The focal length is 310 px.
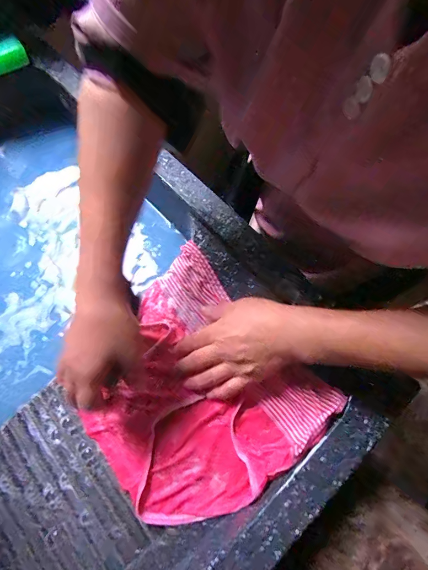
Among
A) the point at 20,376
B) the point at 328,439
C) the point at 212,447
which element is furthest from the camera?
the point at 20,376

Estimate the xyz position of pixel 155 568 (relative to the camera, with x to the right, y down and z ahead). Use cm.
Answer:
(-6.1, 29.5, 32.6)

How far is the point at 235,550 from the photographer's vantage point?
0.28 metres

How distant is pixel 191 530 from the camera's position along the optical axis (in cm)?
33.2

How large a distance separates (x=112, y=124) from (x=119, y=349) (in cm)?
18.8

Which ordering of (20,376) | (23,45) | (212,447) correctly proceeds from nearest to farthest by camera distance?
(212,447), (20,376), (23,45)

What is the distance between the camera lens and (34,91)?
561mm

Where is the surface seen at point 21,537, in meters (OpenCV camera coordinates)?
(-0.221, 0.290, 0.360)

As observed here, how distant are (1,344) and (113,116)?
36.4 cm

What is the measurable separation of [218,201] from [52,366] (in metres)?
0.32

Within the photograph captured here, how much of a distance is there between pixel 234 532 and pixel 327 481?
10.0 centimetres

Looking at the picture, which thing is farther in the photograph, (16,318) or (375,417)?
(16,318)

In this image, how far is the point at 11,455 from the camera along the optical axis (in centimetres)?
38.1

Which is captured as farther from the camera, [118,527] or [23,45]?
[23,45]

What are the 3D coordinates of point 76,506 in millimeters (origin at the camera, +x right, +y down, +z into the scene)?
(-158, 254, 359)

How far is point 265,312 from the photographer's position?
32.4 centimetres

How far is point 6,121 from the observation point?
563mm

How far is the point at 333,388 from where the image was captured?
33.2 cm

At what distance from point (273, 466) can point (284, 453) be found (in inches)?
0.63

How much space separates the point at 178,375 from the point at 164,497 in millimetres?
132

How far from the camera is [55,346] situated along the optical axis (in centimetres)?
43.6

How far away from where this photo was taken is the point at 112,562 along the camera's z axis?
0.34 meters

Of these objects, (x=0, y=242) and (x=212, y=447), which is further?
(x=0, y=242)
